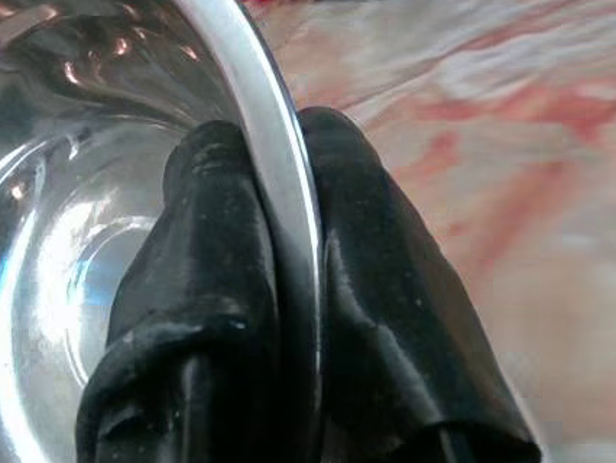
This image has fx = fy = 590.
<question>Estimate the camera's range to the steel bowl located at (x=16, y=236).
(A) 0.033 metres
(B) 0.142 metres
(C) 0.068 metres
(D) 0.016 metres</question>
<answer>(B) 0.142 metres</answer>
<question>Estimate the camera's range to the point at (x=528, y=206).
(A) 0.292 metres
(B) 2.743 metres
(C) 0.616 metres
(D) 1.299 metres</question>
<answer>(A) 0.292 metres</answer>
<question>Estimate the camera's range to the point at (x=75, y=301).
(A) 0.237 metres
(B) 0.138 metres</question>
<answer>(B) 0.138 metres</answer>
<question>Estimate the camera's range to the point at (x=57, y=96).
(A) 0.040 metres
(B) 0.072 metres
(C) 0.130 metres
(D) 0.022 metres</question>
<answer>(C) 0.130 metres</answer>
<question>Estimate the camera's range to the point at (x=0, y=74).
(A) 0.128 metres
(B) 0.068 metres</question>
<answer>(A) 0.128 metres</answer>
<question>Estimate the camera's range to the point at (x=70, y=238).
(A) 0.240 metres
(B) 0.080 metres
(C) 0.139 metres</question>
<answer>(C) 0.139 metres</answer>
<question>Could you work out the distance between the steel bowl located at (x=16, y=236) and the point at (x=75, y=301)?
(A) 0.024 metres
(B) 0.043 metres</question>
<answer>(A) 0.024 metres</answer>
